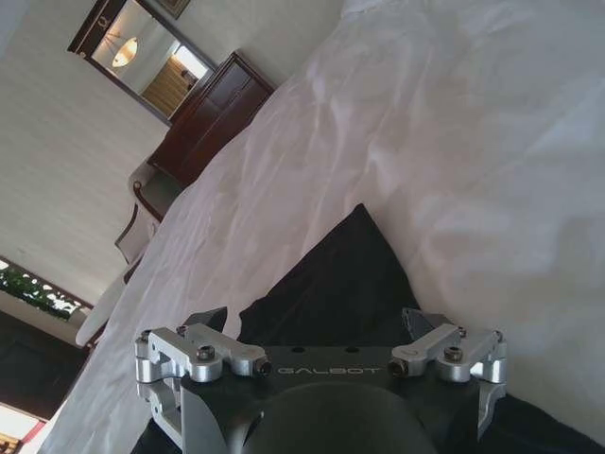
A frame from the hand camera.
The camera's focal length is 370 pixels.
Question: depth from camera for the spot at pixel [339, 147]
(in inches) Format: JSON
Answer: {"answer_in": 20.9}

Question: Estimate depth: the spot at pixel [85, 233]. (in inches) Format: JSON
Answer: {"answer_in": 149.9}

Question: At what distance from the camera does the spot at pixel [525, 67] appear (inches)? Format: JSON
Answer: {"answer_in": 11.8}

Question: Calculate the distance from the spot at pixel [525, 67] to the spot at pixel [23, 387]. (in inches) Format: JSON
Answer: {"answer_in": 202.3}

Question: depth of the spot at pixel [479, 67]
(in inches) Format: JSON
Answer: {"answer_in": 13.7}

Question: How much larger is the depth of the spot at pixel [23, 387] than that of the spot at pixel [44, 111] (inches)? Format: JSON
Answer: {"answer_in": 27.1}

